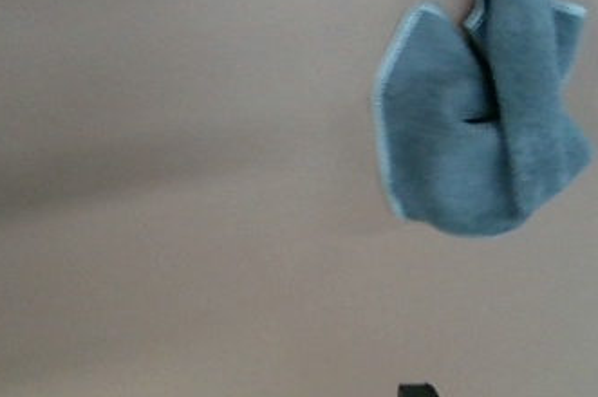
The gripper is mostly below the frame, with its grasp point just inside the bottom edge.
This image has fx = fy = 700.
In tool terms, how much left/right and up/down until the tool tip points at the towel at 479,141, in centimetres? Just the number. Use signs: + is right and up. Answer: (15.9, 2.8)
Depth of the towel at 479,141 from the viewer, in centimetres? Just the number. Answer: 42.6
